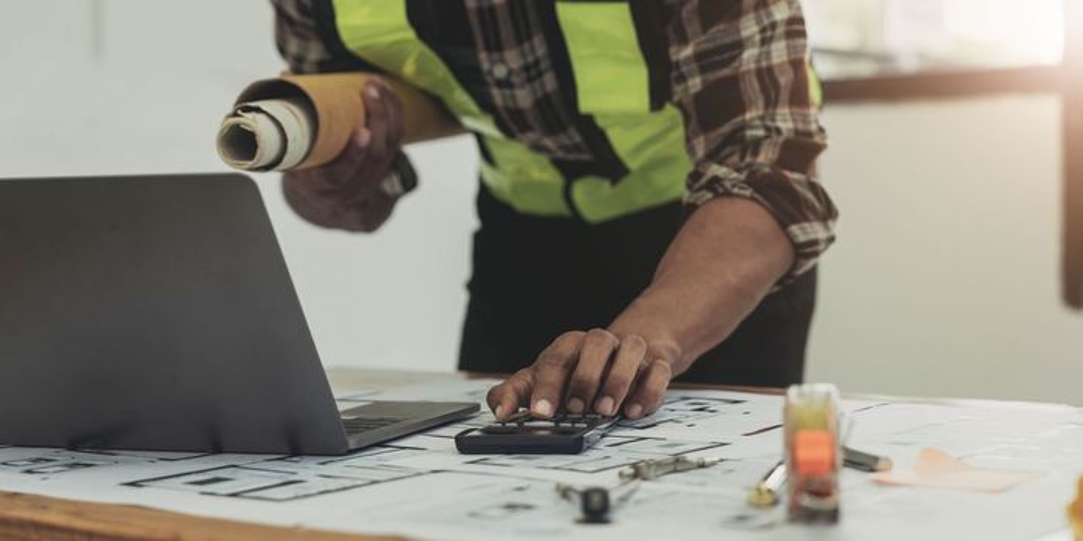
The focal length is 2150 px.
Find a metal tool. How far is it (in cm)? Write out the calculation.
Position in the image: (627, 486)
Edges: (563, 498), (720, 459)
Apparent span = sqrt((720 - 563)**2 + (498 - 459)**2) = 162 px
Real span ~ 12.5 cm
Distance from the camera = focal length * real span / apparent span = 2150 * 12.5 / 162 = 165.9 cm
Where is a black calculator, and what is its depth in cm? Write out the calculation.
Position in the image: (536, 435)
Edges: (455, 442), (616, 422)
Apparent span = sqrt((616 - 455)**2 + (442 - 422)**2) = 162 px
Real span ~ 14.5 cm
Distance from the camera = focal length * real span / apparent span = 2150 * 14.5 / 162 = 192.4 cm
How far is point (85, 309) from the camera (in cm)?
187.7
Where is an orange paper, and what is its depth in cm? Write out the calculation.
Position in the image: (953, 475)
Edges: (874, 475), (1035, 476)
Apparent span = sqrt((1035 - 874)**2 + (476 - 475)**2) = 161 px
Real span ~ 13.2 cm
Distance from the camera = focal length * real span / apparent span = 2150 * 13.2 / 161 = 176.3 cm
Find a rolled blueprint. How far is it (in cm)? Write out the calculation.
Position in the image: (316, 119)
Edges: (220, 132), (440, 107)
Apparent span = sqrt((440 - 220)**2 + (132 - 107)**2) = 221 px
Real span ~ 24.9 cm
Distance from the camera = focal length * real span / apparent span = 2150 * 24.9 / 221 = 242.2 cm
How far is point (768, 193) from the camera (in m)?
2.450
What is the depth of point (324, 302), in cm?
408.2
